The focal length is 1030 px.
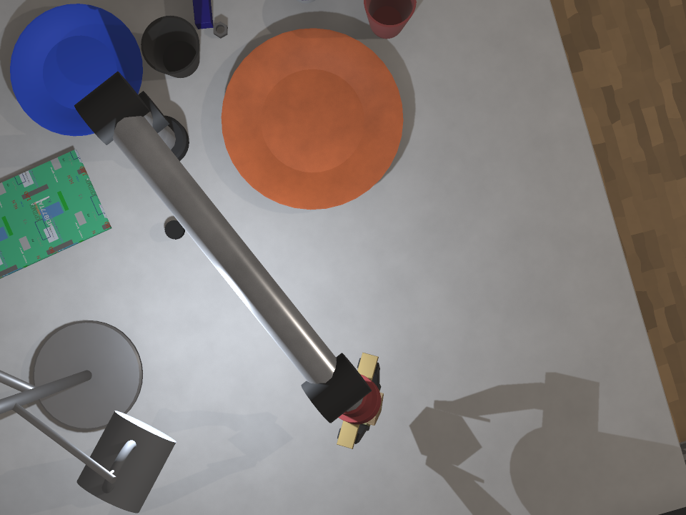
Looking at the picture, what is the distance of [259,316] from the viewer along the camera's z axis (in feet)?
3.55

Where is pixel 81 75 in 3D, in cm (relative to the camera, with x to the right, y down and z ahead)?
(-37.3, -25.9, 146.8)

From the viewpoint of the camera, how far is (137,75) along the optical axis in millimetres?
1451

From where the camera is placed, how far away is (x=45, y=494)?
4.780 feet

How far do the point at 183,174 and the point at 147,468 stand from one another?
1.065 ft

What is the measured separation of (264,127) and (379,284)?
27.7cm

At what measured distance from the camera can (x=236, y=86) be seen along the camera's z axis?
57.16 inches

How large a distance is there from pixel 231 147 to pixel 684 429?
3.953 feet

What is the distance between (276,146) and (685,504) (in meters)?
0.77

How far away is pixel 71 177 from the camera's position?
1459 mm

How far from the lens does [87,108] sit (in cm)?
103.3

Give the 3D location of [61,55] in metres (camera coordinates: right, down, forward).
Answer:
(-0.401, -0.288, 1.468)

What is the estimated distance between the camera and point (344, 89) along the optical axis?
146.7cm

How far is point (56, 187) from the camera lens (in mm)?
1458

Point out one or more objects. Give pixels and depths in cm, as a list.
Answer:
- cup [171, 46]: 146.9 cm
